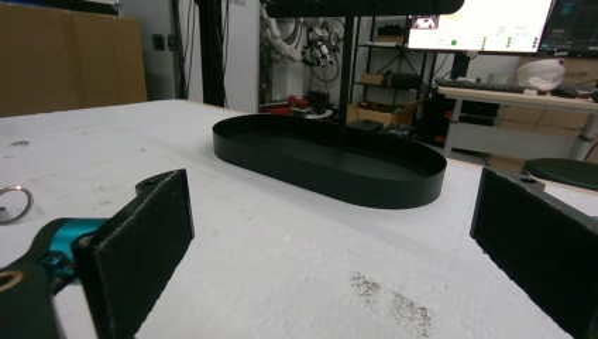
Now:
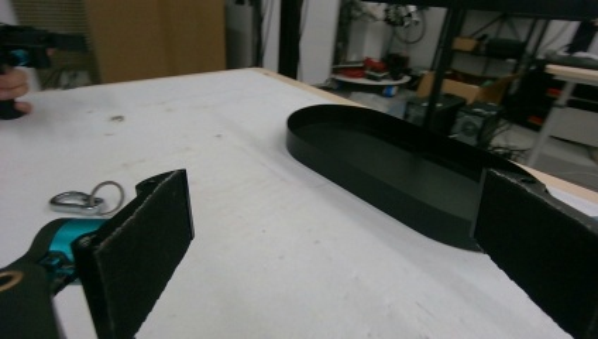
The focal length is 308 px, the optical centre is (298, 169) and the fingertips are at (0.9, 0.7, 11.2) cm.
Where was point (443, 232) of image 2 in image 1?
[365, 197]
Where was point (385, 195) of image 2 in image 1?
[311, 174]
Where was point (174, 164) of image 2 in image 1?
[93, 175]
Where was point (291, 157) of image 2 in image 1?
[219, 160]
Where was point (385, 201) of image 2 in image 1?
[313, 181]
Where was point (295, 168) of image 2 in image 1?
[224, 168]
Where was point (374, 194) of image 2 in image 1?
[301, 175]
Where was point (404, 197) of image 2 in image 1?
[327, 171]
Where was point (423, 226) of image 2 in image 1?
[348, 196]
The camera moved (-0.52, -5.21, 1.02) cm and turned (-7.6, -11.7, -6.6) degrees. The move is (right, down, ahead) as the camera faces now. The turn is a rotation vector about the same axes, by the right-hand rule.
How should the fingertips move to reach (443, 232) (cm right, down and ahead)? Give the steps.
Match in image 1: (365, 197)
Lens distortion: small
With the camera's turn undone = (365, 197) rotated by (7.6, 11.7, 6.6) degrees = (433, 168)
Disparity in y = 168 − 232 = -64 px
Pixels from centre = 168 − 169 = -1 px
Depth = (focal length × move down − pixels from centre × move ahead) / disparity = (308 × (-5.21) − (-1) × 1.02) / (-64) = (-1604.68 − (-1.02)) / (-64) = -1603.66 / (-64) = 25.1 cm
Right of the camera ≈ 11.9 cm
Down from the camera ≈ 5.2 cm
From the fingertips = (right, down, depth) − fingertips = (11.9, 5.2, 25.1) − (0.9, 0.7, 11.2) = (11.0, 4.5, 13.9) cm
Between the fingers? no
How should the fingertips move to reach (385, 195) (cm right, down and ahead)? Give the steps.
Match in image 1: (311, 174)
Lens distortion: small
With the camera's turn undone = (311, 174) rotated by (7.6, 11.7, 6.6) degrees = (377, 138)
Disparity in y = 138 − 195 = -57 px
Pixels from centre = 138 − 169 = -31 px
Depth = (focal length × move down − pixels from centre × move ahead) / disparity = (308 × (-5.21) − (-31) × 1.02) / (-57) = (-1604.68 − (-31.62)) / (-57) = -1573.06 / (-57) = 27.6 cm
Right of the camera = (x − centre x) × depth / focal length = (385 − 298) × 27.6 / 308 = 7.8 cm
Down from the camera = (y − centre y) × depth / focal length = (195 − 169) × 27.6 / 308 = 2.3 cm
From the fingertips = (right, down, depth) − fingertips = (7.8, 2.3, 27.6) − (0.9, 0.7, 11.2) = (6.9, 1.6, 16.4) cm
Between the fingers? no
